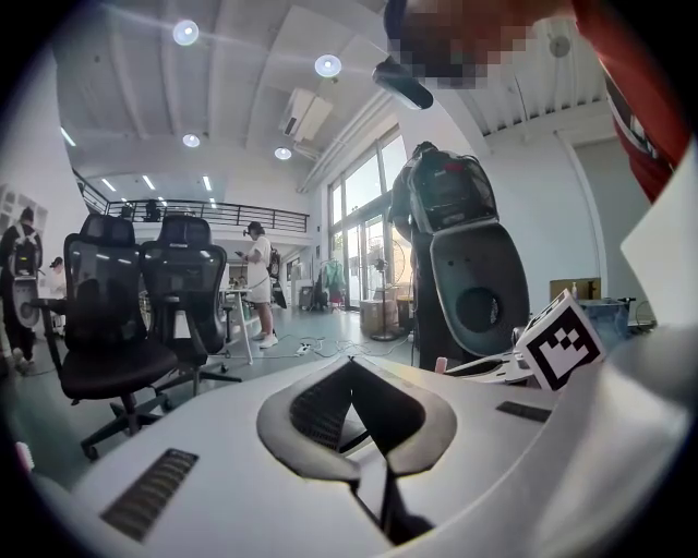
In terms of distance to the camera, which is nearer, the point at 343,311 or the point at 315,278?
the point at 343,311

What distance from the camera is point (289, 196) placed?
6095 millimetres

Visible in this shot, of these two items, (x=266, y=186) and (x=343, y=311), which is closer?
(x=343, y=311)

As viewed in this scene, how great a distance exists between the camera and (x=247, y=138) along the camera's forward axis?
4360 mm

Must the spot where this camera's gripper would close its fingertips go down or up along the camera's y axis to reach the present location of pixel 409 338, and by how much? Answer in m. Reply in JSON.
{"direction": "down", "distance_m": 0.824}

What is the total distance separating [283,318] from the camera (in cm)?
366.9

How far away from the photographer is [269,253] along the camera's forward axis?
2089 millimetres

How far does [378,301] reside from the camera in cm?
270.9

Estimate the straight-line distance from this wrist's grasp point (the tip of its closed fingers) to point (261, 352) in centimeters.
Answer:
210.0

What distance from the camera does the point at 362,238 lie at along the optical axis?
4.347 metres

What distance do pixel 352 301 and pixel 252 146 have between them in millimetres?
6750

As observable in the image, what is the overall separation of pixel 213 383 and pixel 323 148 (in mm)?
6601

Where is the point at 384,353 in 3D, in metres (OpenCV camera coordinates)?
(0.412, 0.900, 1.766)

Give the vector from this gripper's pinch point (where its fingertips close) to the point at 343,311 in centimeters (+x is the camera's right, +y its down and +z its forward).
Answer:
(-17.2, 100.0, 467.7)

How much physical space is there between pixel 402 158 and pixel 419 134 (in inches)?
31.11

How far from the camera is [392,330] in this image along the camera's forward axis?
8.218 ft

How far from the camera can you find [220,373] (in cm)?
111.5

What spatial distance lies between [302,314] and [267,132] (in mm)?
6212

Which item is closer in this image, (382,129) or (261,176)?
(382,129)

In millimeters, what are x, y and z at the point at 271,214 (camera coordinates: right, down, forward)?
(-2949, -2343, 5729)

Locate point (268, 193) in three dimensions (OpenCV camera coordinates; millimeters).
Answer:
(-3065, -3168, 5603)

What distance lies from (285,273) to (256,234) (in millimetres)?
6857

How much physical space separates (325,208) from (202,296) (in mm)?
5599

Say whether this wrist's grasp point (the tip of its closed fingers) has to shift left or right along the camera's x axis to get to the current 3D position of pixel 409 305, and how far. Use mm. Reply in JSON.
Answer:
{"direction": "right", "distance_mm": 929}

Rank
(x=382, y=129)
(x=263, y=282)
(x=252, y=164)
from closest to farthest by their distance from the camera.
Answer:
(x=263, y=282) → (x=382, y=129) → (x=252, y=164)

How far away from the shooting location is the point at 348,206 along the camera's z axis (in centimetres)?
496.5

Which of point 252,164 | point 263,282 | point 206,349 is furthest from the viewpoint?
point 252,164
